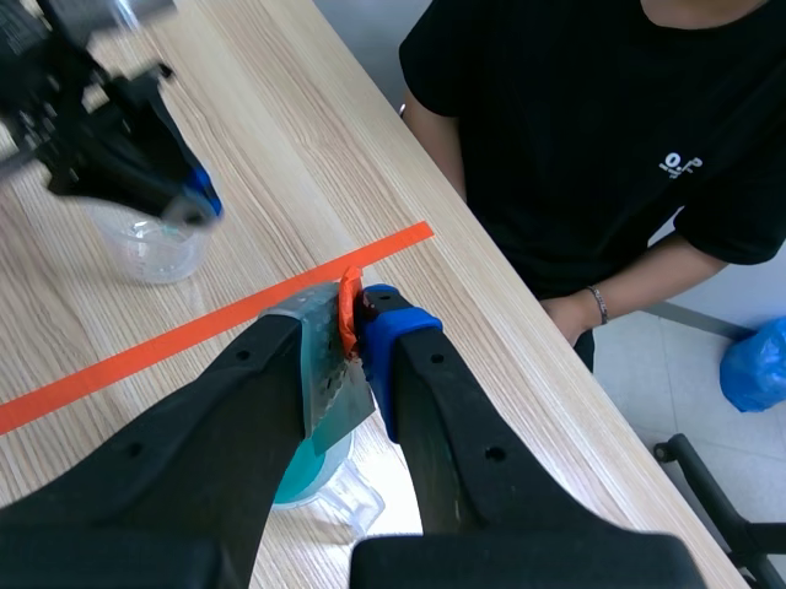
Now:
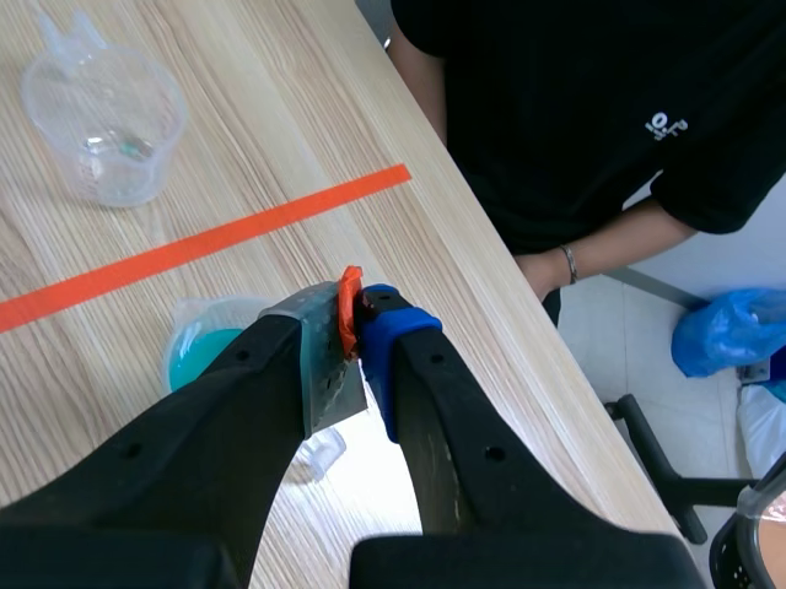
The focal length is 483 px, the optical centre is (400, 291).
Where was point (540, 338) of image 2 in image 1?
[574, 381]
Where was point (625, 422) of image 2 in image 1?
[679, 465]
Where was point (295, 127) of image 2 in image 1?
[320, 195]
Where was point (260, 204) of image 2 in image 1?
[291, 270]
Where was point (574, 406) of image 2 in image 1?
[616, 451]
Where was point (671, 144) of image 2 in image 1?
[687, 181]
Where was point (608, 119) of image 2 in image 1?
[621, 163]
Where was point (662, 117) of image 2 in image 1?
[675, 156]
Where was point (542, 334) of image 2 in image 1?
[575, 377]
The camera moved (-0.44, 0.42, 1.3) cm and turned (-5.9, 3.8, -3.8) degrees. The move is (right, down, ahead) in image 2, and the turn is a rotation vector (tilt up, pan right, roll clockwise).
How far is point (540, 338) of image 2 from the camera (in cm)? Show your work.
Same point in image 1: (574, 381)
Lens distortion: small
Without the rotation = (574, 381) rotated by (5.9, -3.8, 3.8) degrees = (532, 339)
Shift in x = 532 - 540 = -8 px, too small to triangulate
Depth by eye ~ 51.3 cm
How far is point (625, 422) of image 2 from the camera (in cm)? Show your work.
Same point in image 1: (679, 465)
Lens distortion: small
Without the rotation = (679, 465) rotated by (5.9, -3.8, 3.8) degrees = (620, 422)
Shift in x = 620 - 625 = -5 px, too small to triangulate
Depth by eye ~ 144.9 cm
